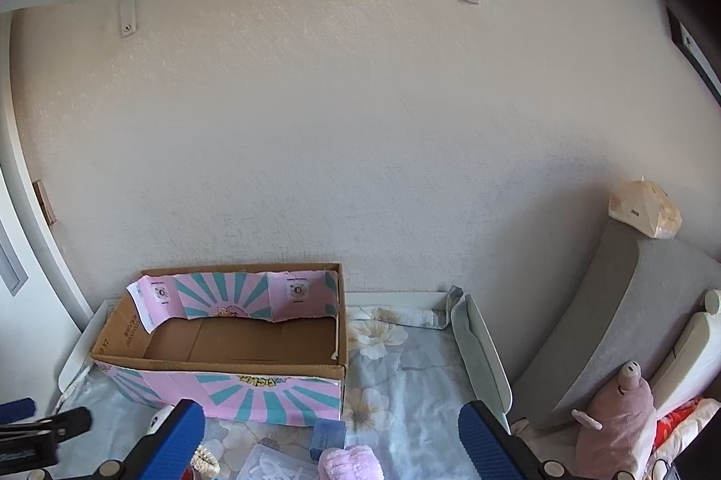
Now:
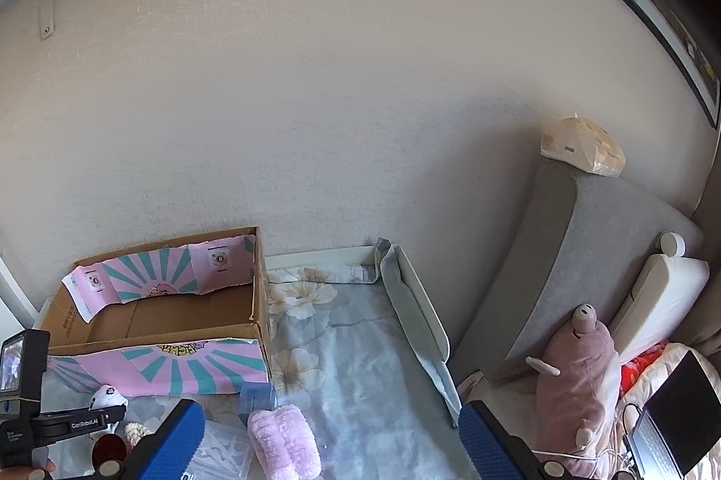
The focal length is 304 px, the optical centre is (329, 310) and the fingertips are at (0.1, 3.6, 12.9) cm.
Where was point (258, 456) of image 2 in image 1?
out of view
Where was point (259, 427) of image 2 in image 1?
[333, 465]
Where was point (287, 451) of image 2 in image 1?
out of view
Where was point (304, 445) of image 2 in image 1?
out of view
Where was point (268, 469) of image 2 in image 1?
out of view
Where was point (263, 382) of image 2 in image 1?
[336, 419]
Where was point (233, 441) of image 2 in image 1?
[298, 473]
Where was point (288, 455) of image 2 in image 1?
out of view
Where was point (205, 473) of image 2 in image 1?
out of view
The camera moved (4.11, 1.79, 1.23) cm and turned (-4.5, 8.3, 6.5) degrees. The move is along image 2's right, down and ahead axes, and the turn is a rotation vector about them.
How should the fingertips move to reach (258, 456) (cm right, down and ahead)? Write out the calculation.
Match in image 1: out of view, so can't triangulate
Estimated depth ≈ 24.9 cm
Right of the camera ≈ -6.5 cm
Down from the camera ≈ 13.3 cm
From the fingertips = (right, down, depth) − fingertips = (-6.5, 13.3, 24.9) − (0.1, 3.6, 12.9) = (-6.6, 9.7, 12.0) cm
Would closing now pinch that exact spot? no
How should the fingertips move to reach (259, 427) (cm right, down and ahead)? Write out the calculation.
Match in image 1: (333, 465)
Lens distortion: too large to triangulate
Estimated depth ≈ 25.4 cm
Right of the camera ≈ -6.4 cm
Down from the camera ≈ 10.6 cm
From the fingertips = (right, down, depth) − fingertips = (-6.4, 10.6, 25.4) − (0.1, 3.6, 12.9) = (-6.5, 7.0, 12.5) cm
Would closing now pinch that exact spot? no
